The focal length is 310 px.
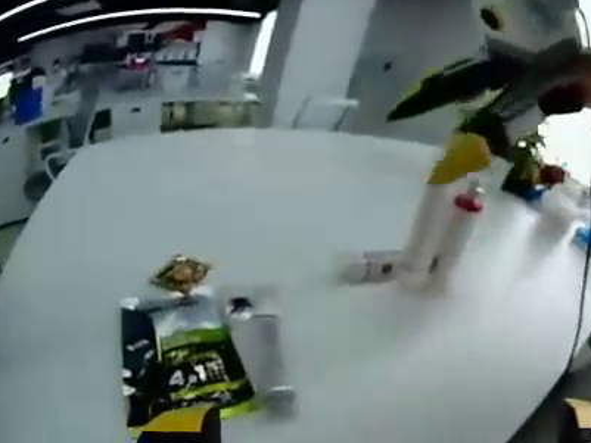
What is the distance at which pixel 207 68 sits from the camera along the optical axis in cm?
275.8

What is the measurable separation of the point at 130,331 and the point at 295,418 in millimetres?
184

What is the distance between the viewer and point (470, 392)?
0.233 metres

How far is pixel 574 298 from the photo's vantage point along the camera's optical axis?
0.396m

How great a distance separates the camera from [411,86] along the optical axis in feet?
9.286

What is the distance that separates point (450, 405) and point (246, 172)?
24.14 inches

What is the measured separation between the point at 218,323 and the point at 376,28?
374.4 centimetres

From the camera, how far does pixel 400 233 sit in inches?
20.68

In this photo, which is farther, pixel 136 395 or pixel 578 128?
pixel 578 128

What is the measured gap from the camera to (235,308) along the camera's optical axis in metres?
0.320

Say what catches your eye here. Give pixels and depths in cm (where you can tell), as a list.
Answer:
- small gold sachet (182, 271): 36.8 cm
- green plant (526, 171): 89.3 cm
- clear bottle (264, 346)
- white table (320, 193): 64.3 cm
- red-capped bottle (463, 220): 34.4 cm
- tall white tube (429, 225): 33.8 cm

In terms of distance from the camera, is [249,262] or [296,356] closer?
[296,356]

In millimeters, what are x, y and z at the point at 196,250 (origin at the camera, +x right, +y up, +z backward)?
(-136, -35, -412)

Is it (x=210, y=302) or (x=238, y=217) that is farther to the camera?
(x=238, y=217)

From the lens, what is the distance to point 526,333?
310mm

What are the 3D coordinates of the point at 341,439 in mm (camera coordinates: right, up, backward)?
(26, -166, -196)

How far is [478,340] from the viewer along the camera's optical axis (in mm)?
300

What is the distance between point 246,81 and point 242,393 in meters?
5.270
